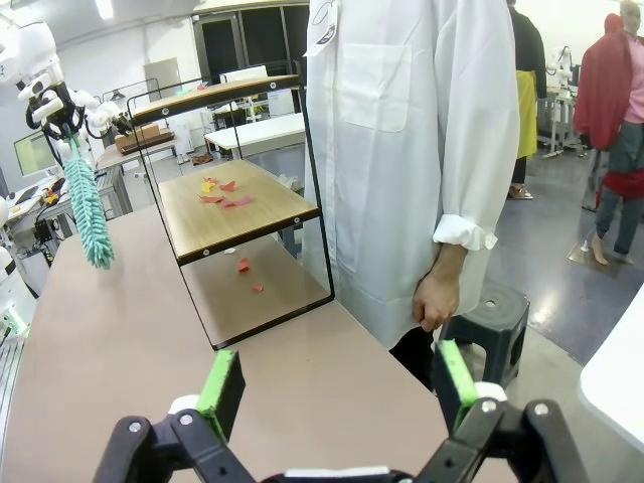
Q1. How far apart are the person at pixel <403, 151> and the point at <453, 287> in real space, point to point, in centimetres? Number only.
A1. 22.9

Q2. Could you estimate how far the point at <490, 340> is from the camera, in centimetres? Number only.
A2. 104.4

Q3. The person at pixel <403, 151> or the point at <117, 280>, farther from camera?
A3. point at <117, 280>

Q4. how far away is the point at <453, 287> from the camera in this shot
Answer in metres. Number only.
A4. 0.556

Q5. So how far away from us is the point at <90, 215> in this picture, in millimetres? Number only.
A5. 673

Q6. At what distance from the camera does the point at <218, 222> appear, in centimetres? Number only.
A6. 51.1

